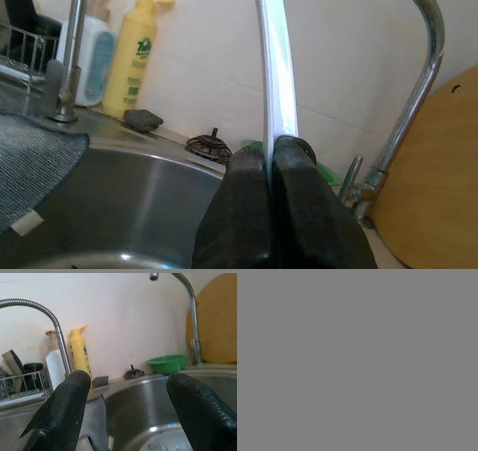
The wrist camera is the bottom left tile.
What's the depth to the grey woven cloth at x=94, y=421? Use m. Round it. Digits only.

0.31

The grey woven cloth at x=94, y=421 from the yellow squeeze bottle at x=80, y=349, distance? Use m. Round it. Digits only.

0.25

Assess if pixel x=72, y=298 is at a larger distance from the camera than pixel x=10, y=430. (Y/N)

Y

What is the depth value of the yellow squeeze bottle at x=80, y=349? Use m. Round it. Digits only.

0.48

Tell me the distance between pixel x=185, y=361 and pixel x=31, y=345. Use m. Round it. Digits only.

0.51

